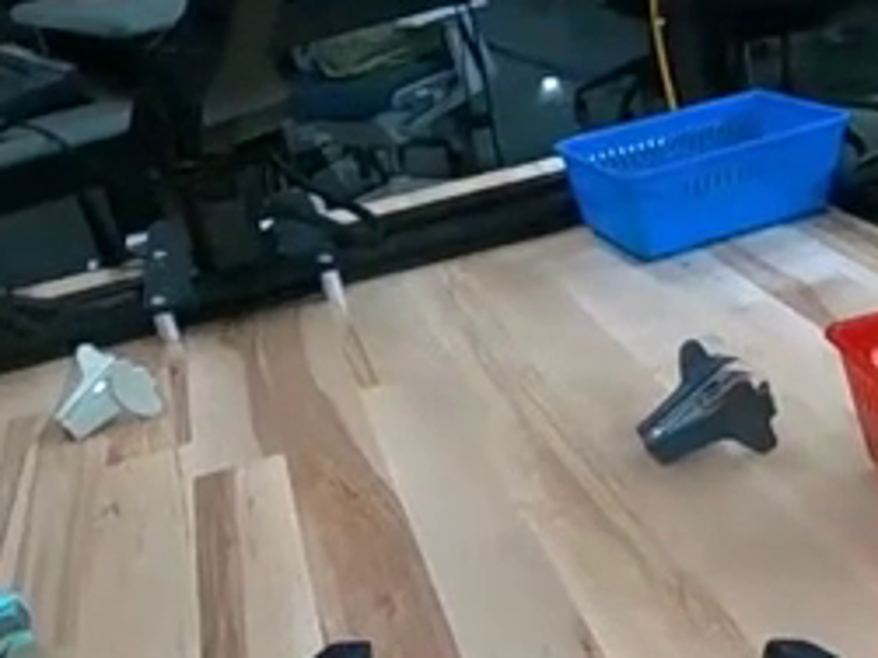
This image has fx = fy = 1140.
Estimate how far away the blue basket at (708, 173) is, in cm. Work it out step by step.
Real size ≈ 16.0 cm
Opposite edges: (580, 206), (840, 139)
Apparent size = √((840 − 580)² + (206 − 139)²) = 268 px
Depth = focal length × real size / apparent size = 1140 × 16.0 / 268 = 68.1 cm
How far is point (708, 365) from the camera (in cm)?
47.0
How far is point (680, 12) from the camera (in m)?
2.763
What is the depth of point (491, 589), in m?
0.415
